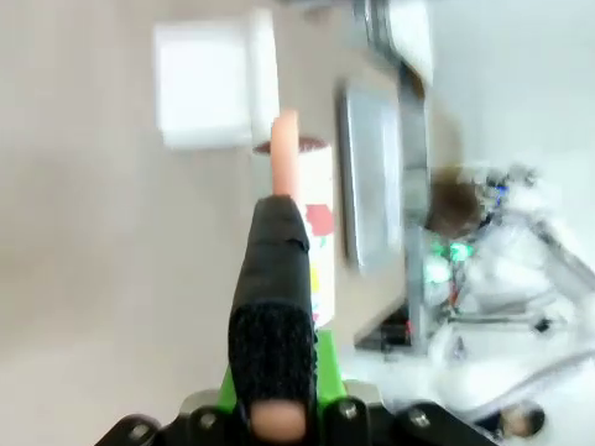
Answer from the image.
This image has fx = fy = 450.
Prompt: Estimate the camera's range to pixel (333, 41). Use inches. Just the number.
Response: 30.7

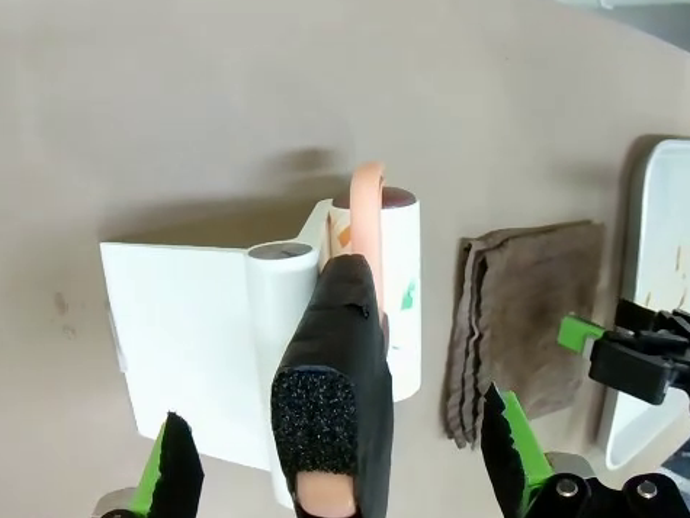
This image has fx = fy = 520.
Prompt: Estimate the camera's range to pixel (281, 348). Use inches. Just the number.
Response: 7.1

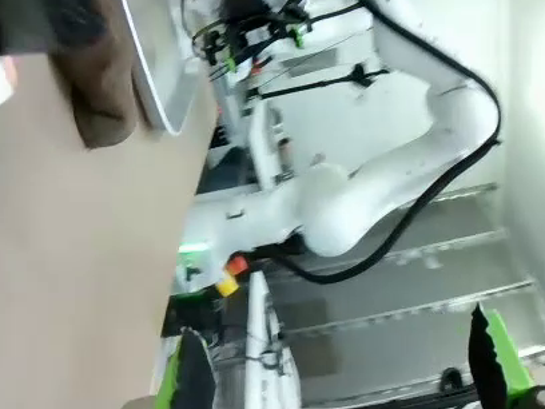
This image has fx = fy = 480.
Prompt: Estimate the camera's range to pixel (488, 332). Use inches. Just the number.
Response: 4.5

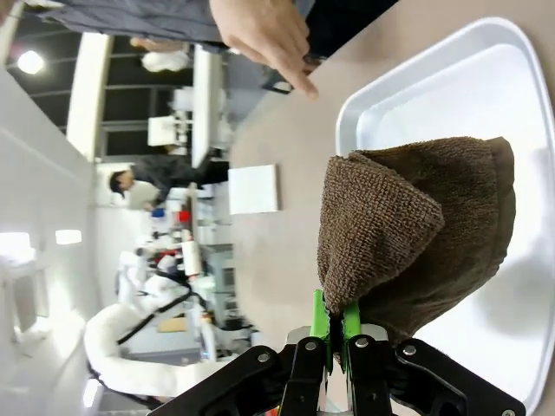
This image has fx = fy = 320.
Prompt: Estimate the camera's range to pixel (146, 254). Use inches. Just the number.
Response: 83.0

